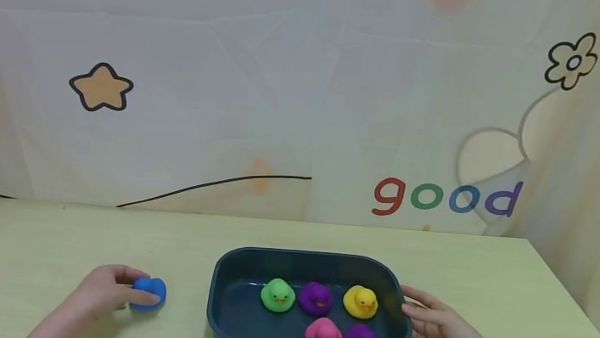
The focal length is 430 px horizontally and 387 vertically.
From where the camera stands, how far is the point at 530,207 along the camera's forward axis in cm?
78.9

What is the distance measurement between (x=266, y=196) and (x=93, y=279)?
327 millimetres

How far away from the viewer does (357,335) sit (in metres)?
0.553

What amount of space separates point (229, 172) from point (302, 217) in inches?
6.31

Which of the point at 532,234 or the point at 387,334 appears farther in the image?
the point at 532,234

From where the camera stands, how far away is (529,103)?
69.7 centimetres

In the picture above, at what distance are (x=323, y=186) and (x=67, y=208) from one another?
44.0cm

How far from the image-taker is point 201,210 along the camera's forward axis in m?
0.758

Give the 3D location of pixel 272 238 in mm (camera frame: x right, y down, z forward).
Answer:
(-47, 128, 728)

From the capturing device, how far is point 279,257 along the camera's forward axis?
2.137 feet

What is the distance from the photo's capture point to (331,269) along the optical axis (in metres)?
0.641

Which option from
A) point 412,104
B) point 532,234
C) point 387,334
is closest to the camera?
point 387,334

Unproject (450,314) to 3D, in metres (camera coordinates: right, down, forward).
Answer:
(0.177, 0.192, 0.534)

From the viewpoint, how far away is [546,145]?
0.734m

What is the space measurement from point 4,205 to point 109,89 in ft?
1.018

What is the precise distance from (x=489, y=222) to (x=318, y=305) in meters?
0.397

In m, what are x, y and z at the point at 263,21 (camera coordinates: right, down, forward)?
(-0.053, -0.235, 0.617)

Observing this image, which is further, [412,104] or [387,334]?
[412,104]

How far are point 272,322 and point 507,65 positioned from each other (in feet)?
1.760

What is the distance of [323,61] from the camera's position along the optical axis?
650mm

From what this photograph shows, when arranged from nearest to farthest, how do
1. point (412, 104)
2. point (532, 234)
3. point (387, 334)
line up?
point (387, 334), point (412, 104), point (532, 234)

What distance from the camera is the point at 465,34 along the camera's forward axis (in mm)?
645
